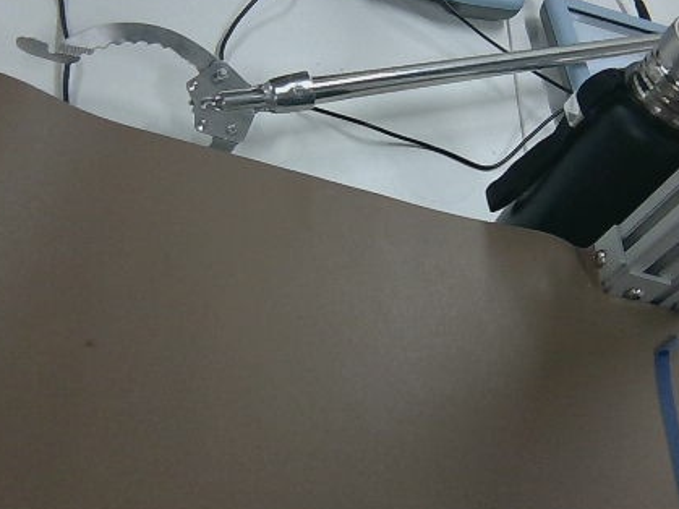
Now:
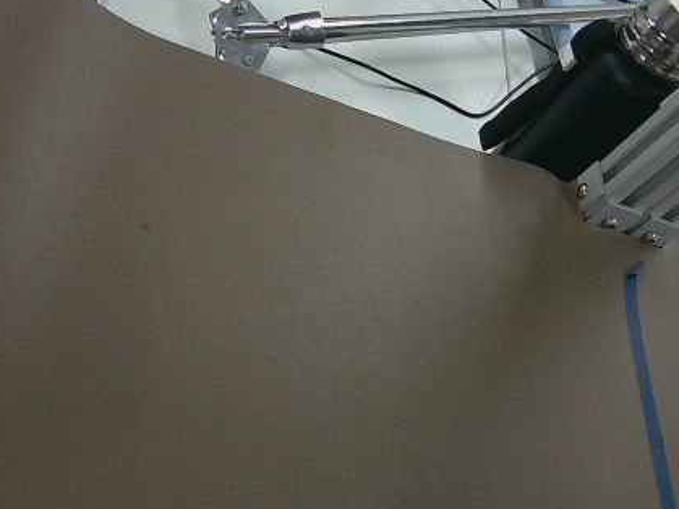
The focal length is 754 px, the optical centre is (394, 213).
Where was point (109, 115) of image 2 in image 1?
[51, 217]
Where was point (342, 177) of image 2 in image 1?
[322, 265]
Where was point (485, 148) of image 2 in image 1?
[492, 211]
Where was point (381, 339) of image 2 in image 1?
[366, 459]
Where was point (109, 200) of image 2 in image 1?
[45, 317]
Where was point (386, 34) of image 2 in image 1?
[384, 89]
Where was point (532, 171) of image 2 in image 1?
[542, 238]
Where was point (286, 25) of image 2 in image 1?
[271, 88]
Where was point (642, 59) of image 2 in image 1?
[658, 111]
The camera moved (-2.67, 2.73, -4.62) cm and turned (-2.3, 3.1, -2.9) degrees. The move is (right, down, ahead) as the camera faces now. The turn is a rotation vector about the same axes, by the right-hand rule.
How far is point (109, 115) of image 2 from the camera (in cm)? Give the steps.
Same point in image 1: (51, 217)
Lens distortion: small
Corrected for the turn = (51, 217) rotated by (2.3, -3.1, 2.9) degrees = (1, 168)
Shift in x = 1 − 109 = -108 px
Pixels from centre = 1 − 394 = -393 px
Depth = (focal length × move right − pixels from centre × move ahead) ÷ shift = (754 × (-2.67) − (-393) × (-4.62)) ÷ (-108) = (-2013.18 − 1815.66) ÷ (-108) = -3828.84 ÷ (-108) = 35.5 cm
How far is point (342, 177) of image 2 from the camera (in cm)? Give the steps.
Same point in image 1: (322, 265)
Lens distortion: small
Corrected for the turn = (322, 265) rotated by (2.3, -3.1, 2.9) degrees = (279, 230)
Shift in x = 279 − 342 = -63 px
Pixels from centre = 279 − 394 = -115 px
Depth = (focal length × move right − pixels from centre × move ahead) ÷ shift = (754 × (-2.67) − (-115) × (-4.62)) ÷ (-63) = (-2013.18 − 531.3) ÷ (-63) = -2544.48 ÷ (-63) = 40.4 cm
